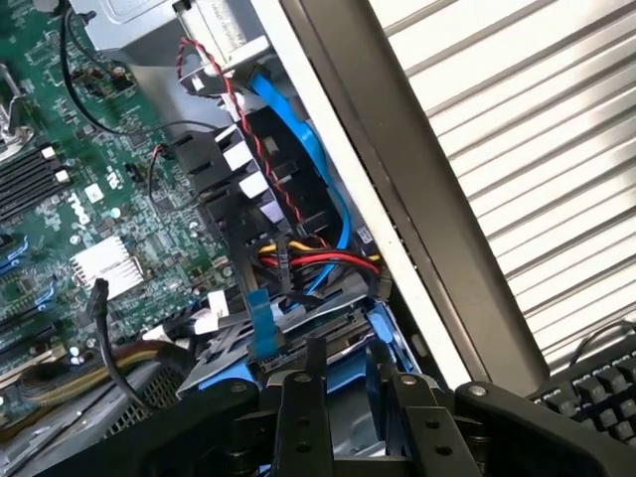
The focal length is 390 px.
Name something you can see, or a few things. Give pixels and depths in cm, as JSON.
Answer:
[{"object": "disk", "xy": [338, 328], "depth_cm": 20.0}, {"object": "keyboard", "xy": [596, 393], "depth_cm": 32.6}, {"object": "case wall", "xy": [397, 199], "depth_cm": 17.5}]

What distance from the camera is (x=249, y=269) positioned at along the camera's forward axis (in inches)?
6.15

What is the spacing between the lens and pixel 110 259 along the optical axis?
32.0cm

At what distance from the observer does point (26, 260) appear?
0.327 m

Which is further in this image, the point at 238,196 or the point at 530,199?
the point at 530,199

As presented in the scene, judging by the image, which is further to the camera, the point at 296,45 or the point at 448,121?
the point at 448,121

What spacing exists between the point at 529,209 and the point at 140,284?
347 millimetres

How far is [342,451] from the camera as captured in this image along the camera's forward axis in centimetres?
20.7

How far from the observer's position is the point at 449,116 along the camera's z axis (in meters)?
0.342

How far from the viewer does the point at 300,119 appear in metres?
0.178

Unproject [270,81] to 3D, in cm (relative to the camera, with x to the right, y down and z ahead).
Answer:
(-2.3, -8.0, 19.3)

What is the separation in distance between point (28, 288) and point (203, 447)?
1.068 ft

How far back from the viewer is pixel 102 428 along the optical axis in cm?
21.9

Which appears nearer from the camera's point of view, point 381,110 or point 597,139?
point 381,110

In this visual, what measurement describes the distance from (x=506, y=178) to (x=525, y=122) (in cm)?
5.0

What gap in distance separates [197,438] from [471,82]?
349 millimetres

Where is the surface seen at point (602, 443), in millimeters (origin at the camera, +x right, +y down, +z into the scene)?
(58, 41, 79)

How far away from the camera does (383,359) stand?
0.133m
